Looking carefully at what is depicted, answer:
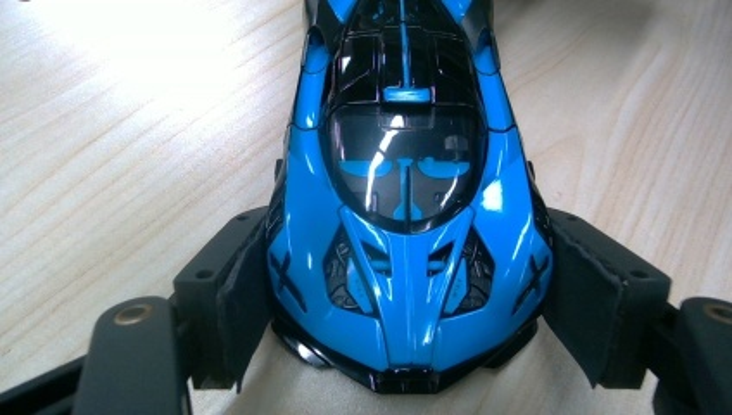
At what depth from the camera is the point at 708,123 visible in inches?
5.41

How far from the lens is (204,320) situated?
0.062 meters

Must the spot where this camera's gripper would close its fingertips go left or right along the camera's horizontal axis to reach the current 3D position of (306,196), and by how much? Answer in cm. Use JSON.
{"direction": "left", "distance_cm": 2.3}

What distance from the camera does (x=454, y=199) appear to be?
82 millimetres

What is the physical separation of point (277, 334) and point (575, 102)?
0.439ft

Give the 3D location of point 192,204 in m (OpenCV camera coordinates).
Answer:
(-0.055, -0.001, 0.118)

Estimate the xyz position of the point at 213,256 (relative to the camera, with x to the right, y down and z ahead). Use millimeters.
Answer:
(-28, 9, 69)

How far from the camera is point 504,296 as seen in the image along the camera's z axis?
0.074 meters

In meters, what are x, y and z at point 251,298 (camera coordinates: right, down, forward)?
(-0.023, 0.018, 0.073)

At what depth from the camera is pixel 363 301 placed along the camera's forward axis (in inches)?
2.92

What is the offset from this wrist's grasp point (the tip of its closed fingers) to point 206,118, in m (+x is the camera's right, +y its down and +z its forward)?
(-0.068, -0.040, 0.022)

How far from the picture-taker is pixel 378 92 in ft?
0.284

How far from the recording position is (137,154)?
0.417ft

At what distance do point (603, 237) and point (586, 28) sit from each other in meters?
0.133

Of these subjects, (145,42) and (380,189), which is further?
(145,42)

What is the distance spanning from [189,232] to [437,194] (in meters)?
0.076

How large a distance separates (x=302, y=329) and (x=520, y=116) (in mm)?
110

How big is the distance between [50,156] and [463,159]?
13.6cm

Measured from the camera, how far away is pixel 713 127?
5.37 inches

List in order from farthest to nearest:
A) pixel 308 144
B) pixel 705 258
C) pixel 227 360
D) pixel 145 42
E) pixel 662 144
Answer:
pixel 145 42, pixel 662 144, pixel 705 258, pixel 308 144, pixel 227 360

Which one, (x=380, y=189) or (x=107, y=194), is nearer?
(x=380, y=189)

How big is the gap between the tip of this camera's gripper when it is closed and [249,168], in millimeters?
54

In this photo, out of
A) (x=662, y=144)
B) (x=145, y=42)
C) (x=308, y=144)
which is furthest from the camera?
(x=145, y=42)

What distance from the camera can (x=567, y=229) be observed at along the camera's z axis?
7.9 cm

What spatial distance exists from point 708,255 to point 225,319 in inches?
5.30

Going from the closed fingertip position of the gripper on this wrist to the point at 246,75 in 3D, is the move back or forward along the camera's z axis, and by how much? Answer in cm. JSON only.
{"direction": "forward", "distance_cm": 3.4}

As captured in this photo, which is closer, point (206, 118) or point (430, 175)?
point (430, 175)
